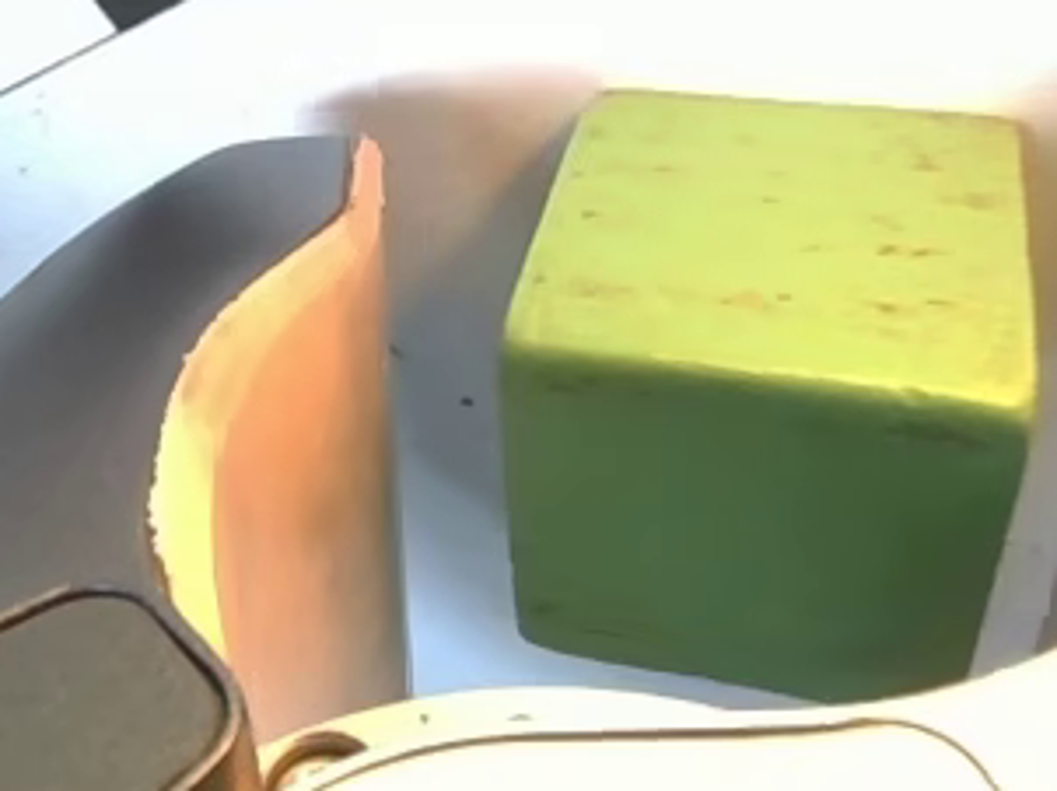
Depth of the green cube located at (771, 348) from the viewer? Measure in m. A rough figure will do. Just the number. 0.10
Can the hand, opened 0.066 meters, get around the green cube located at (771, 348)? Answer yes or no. yes
